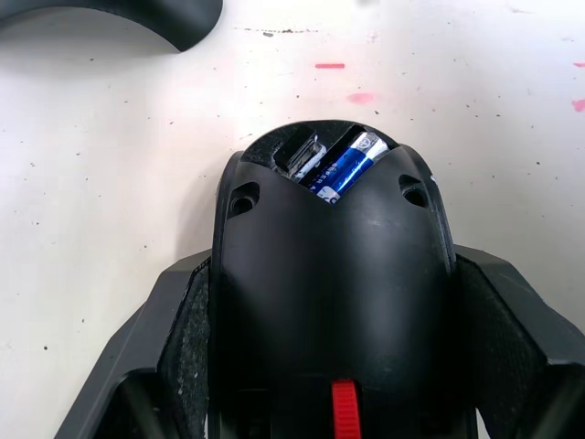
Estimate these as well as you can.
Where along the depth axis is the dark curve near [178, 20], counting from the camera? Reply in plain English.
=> It's 140 mm away.
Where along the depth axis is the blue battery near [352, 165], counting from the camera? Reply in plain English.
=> It's 90 mm away.
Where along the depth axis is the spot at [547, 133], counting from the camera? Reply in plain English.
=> It's 120 mm away.
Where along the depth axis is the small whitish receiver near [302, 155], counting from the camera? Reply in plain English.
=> It's 93 mm away.
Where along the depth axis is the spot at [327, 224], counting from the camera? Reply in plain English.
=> It's 82 mm away.
